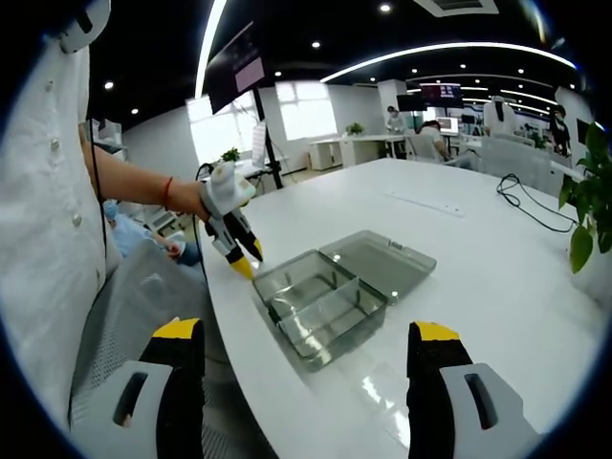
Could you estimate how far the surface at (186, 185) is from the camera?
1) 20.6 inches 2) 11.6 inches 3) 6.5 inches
2

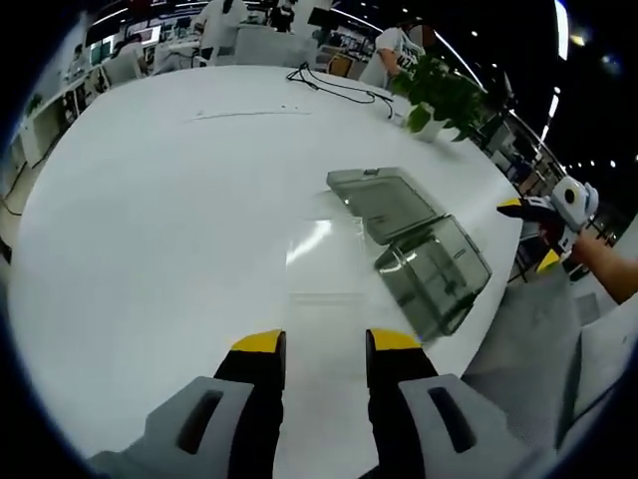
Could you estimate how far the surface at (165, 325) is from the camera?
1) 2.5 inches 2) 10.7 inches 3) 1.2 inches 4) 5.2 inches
4

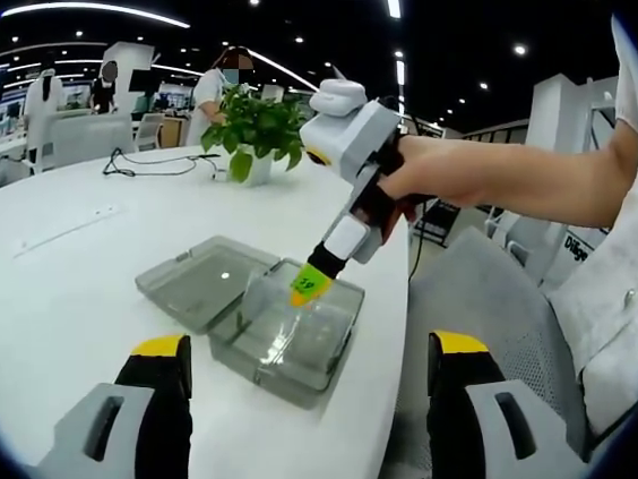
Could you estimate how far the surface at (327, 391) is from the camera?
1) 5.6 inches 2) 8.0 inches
2

